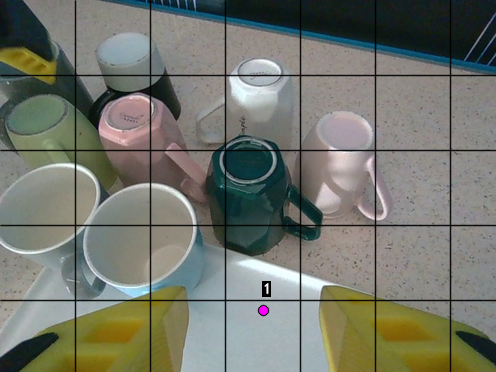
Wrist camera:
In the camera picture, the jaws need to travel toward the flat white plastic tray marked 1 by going down.
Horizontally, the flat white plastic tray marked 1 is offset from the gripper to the right.
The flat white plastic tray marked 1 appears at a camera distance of 11.4 in.
